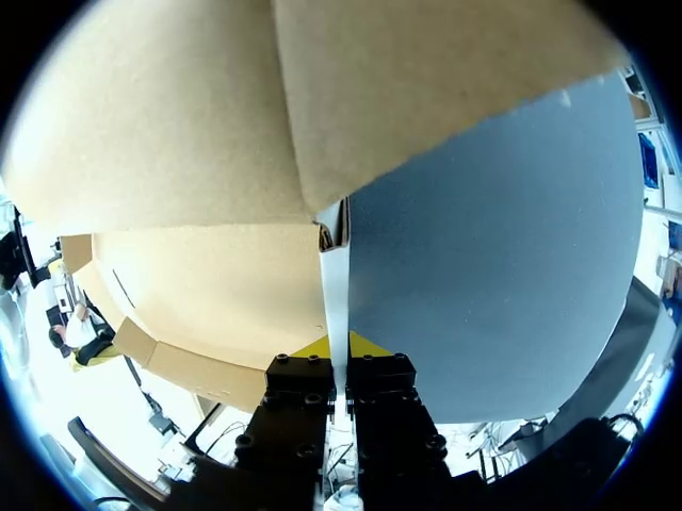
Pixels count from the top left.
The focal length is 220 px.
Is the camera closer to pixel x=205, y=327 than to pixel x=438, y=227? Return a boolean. True
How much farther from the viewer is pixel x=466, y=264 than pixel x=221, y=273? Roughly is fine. 6 centimetres.
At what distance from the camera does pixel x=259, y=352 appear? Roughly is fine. 14 centimetres.
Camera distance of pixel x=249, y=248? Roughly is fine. 10 centimetres.
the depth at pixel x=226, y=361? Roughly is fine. 15 centimetres.
